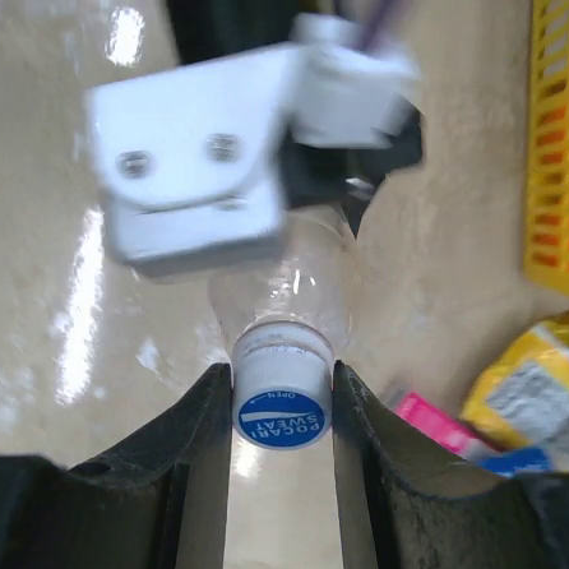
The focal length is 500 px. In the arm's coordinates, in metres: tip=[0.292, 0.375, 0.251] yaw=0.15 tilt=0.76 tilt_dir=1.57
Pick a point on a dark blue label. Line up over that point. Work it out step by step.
Dark blue label: at (280, 420)
Going straight down, the gripper lands at: (245, 298)
Offset right in the picture ≈ -0.003 m
Offset up in the picture ≈ -0.007 m
Picture right, in the arm's axes = (cos(yaw), sin(yaw)) = (cos(0.15), sin(0.15)) = (0.989, 0.149)
Picture up, in the arm's axes = (-sin(yaw), cos(yaw)) = (-0.149, 0.989)
Move = offset right × picture right + offset up × picture up = -0.003 × (0.989, 0.149) + (-0.007) × (-0.149, 0.989) = (-0.002, -0.007) m
Goal = tip + move = (0.292, 0.375) + (-0.002, -0.007) = (0.290, 0.368) m
Length of the move = √((-0.002)² + (-0.007)²) = 0.007 m
Lined up before moving (within 0.02 m)? 0.007 < 0.02, so yes
